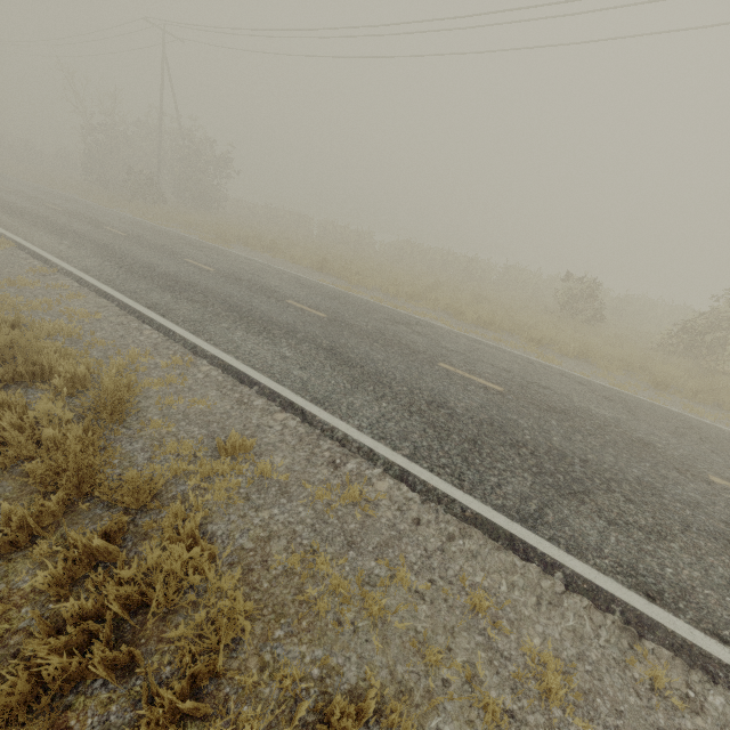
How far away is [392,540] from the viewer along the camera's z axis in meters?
3.99

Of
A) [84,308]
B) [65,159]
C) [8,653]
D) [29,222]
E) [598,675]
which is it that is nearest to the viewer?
[8,653]

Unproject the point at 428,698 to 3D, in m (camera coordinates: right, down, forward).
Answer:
(0.47, 2.50, 2.74)

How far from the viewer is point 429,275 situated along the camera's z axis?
21.7 metres

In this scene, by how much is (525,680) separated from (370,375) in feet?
16.2

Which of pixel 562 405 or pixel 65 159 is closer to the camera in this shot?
pixel 562 405

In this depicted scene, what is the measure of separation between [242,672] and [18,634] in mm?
1676

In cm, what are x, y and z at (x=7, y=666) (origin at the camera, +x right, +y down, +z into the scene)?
(-249, 210, 254)

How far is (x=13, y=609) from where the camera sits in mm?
2818

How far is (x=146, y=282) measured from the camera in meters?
9.95

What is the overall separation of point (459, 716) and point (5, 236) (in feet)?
55.2

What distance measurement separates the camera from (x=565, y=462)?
5.61m

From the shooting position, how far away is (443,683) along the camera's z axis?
2842 mm

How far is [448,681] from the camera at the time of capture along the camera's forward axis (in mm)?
2863

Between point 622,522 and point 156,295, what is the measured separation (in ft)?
33.8

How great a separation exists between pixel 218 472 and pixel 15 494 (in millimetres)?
1889

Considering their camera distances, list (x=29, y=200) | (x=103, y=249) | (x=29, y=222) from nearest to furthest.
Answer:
(x=103, y=249) → (x=29, y=222) → (x=29, y=200)

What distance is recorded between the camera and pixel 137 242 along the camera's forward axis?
14.1 metres

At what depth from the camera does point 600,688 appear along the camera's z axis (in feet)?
9.94

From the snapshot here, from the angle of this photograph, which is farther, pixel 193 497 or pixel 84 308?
pixel 84 308

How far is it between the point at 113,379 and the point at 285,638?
4.16 meters

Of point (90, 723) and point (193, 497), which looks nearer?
point (90, 723)
